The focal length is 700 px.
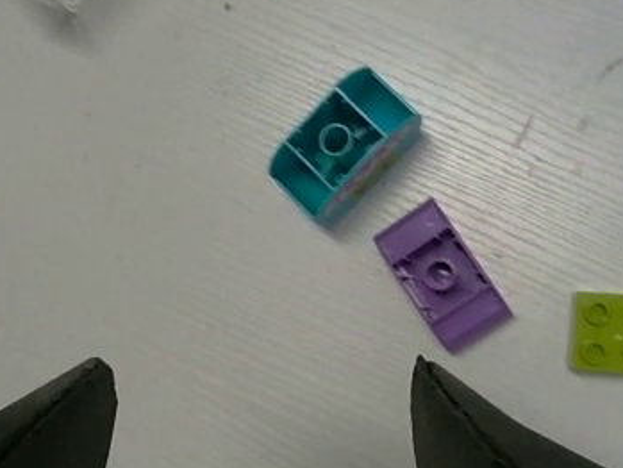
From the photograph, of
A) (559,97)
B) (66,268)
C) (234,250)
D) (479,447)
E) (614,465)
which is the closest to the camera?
(479,447)

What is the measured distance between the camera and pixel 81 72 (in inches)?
14.69

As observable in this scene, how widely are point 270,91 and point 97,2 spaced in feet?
0.361

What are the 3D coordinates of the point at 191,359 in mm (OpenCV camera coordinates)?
(-60, 63, 343)

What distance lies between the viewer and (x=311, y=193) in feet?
1.012

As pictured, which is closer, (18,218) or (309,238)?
(309,238)

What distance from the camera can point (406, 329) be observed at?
1.043 feet

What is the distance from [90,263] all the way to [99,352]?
0.047 meters

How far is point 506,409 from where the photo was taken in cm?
30.3

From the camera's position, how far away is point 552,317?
11.90 inches

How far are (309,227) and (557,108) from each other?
0.397ft

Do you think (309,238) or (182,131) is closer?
(309,238)

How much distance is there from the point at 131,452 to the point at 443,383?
261 mm

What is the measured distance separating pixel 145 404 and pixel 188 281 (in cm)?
6.7

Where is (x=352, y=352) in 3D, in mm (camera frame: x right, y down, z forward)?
(19, 56, 323)

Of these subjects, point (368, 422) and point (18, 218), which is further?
point (18, 218)

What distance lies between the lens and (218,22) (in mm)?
355

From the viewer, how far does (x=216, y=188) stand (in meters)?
0.348

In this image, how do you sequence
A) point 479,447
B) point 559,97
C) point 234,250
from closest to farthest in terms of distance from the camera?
point 479,447, point 559,97, point 234,250

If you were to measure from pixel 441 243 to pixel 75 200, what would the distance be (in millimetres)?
193

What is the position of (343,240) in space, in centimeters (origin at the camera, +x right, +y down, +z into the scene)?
(1.5, 0.3, 32.9)

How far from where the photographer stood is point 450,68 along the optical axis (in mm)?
323

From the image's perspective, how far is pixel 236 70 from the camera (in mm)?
350
